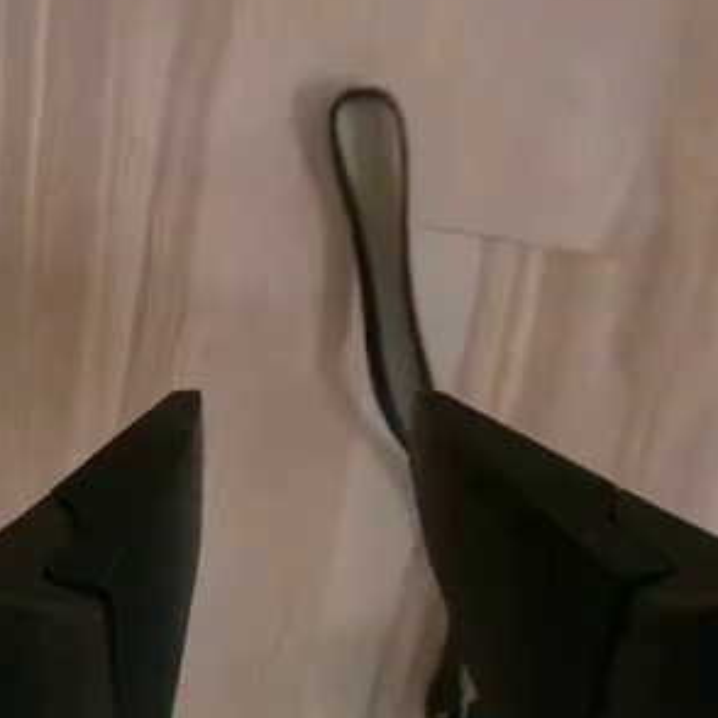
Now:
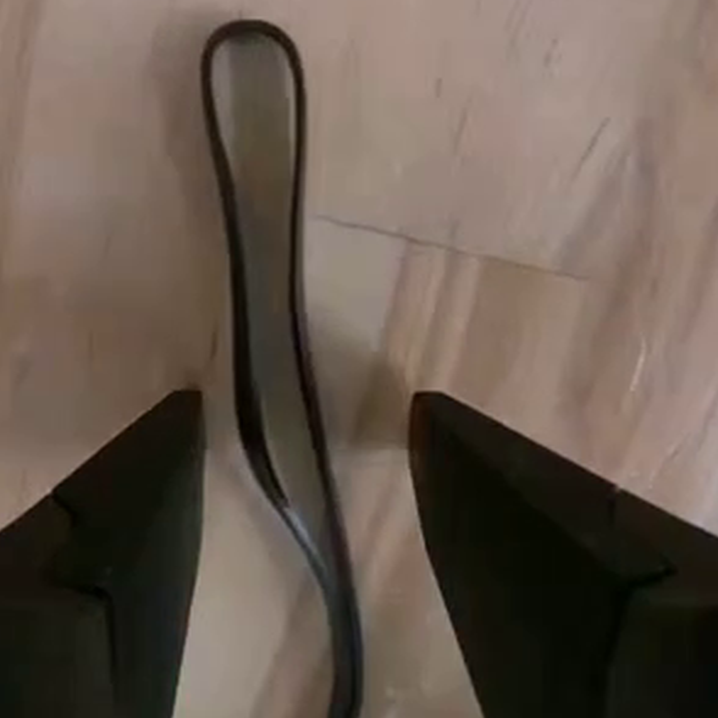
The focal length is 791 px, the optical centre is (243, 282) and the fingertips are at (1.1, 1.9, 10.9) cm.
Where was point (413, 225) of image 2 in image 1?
[489, 226]
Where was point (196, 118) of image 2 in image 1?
[326, 159]
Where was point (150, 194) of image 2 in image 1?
[296, 216]
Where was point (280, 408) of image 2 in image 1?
[404, 378]
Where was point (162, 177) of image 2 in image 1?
[304, 204]
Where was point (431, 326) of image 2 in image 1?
[508, 306]
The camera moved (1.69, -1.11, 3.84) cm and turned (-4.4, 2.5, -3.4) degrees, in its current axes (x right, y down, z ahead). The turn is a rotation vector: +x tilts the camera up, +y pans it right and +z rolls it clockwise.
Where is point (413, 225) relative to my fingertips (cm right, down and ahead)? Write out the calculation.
Same point in image 1: (489, 226)
Lens distortion: small
Corrected for the turn = (489, 226) rotated by (4.4, -2.5, 3.4) degrees = (458, 179)
Parallax in y = 179 - 225 = -46 px
Pixels from centre = 179 - 282 = -103 px
Depth = (focal length * move down - pixels from centre * move ahead) / parallax = (791 * (-1.11) - (-103) * 3.84) / (-46) = (-878.01 - (-395.52)) / (-46) = -482.49 / (-46) = 10.5 cm
Right of the camera = (x - centre x) * depth / focal length = (413 - 243) * 10.5 / 791 = 2.3 cm
Down from the camera = (y - centre y) * depth / focal length = (225 - 282) * 10.5 / 791 = -0.8 cm
From the fingertips = (right, down, depth) - fingertips = (2.3, -0.8, 10.5) - (1.1, 1.9, 10.9) = (1.2, -2.7, -0.4) cm
Would closing now pinch that exact spot? no
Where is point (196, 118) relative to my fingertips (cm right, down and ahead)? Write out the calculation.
Same point in image 1: (326, 159)
Lens distortion: small
Corrected for the turn = (326, 159) rotated by (4.4, -2.5, 3.4) degrees = (301, 101)
Parallax in x = 301 - 196 = 105 px
Pixels from centre = 301 - 243 = 58 px
Depth = (focal length * move right - pixels from centre * move ahead) / parallax = (791 * 1.69 - 58 * 3.84) / 105 = (1336.79 - 222.72) / 105 = 1114.07 / 105 = 10.6 cm
Right of the camera = (x - centre x) * depth / focal length = (196 - 243) * 10.6 / 791 = -0.6 cm
Down from the camera = (y - centre y) * depth / focal length = (118 - 282) * 10.6 / 791 = -2.2 cm
From the fingertips = (right, down, depth) - fingertips = (-0.6, -2.2, 10.6) - (1.1, 1.9, 10.9) = (-1.7, -4.1, -0.3) cm
Would closing now pinch that exact spot? no
